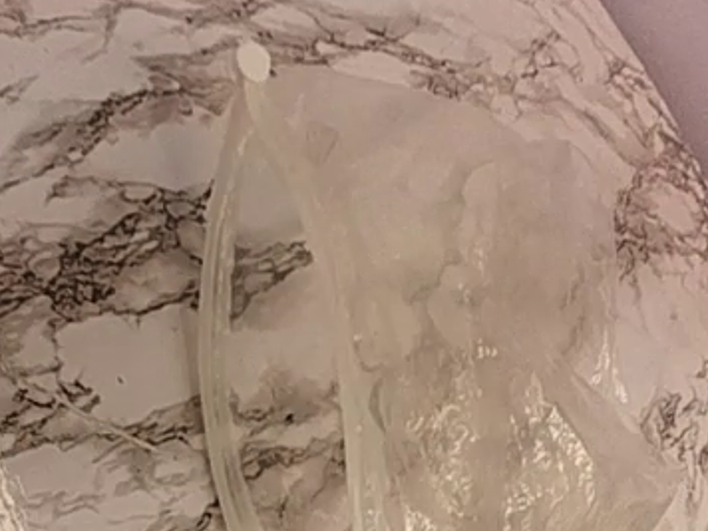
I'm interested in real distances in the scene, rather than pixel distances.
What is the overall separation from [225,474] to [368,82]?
0.237 m

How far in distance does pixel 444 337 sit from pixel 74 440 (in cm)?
18.2

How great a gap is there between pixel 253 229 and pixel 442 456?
5.10 inches

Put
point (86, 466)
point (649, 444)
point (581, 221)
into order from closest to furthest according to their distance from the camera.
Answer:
point (86, 466), point (649, 444), point (581, 221)

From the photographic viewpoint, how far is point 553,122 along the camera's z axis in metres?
0.490

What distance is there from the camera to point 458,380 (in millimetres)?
314

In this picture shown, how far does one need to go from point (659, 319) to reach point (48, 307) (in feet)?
1.367

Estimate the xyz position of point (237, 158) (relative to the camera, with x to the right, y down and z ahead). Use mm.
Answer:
(-52, -49, 297)

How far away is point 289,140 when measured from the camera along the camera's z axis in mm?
319

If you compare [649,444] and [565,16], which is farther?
[565,16]

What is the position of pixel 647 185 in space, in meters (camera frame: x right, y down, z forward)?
(0.257, -0.073, 0.551)

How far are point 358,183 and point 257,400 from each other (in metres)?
0.130

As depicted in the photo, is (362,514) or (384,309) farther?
(384,309)

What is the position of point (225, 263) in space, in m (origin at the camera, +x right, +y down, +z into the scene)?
(-0.052, -0.001, 0.269)

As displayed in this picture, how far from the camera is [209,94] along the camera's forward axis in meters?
0.305

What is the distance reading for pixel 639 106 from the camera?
2.052 feet

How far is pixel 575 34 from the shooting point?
607 mm

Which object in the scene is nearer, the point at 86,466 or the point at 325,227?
the point at 86,466

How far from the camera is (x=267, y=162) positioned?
307 millimetres

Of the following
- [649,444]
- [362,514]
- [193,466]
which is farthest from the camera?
[649,444]

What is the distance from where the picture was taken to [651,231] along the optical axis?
0.515 m

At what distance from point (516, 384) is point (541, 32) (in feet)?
1.172

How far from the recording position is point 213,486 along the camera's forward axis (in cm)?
22.6
